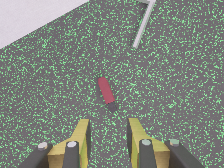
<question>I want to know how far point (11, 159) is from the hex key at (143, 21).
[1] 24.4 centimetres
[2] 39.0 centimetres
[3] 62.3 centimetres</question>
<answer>1</answer>
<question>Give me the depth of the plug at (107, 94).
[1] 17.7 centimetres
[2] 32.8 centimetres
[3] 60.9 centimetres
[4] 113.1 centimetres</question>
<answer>1</answer>
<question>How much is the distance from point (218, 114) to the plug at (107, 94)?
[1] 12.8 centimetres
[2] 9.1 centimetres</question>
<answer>1</answer>
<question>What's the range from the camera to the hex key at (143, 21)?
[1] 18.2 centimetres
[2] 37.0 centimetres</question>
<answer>1</answer>
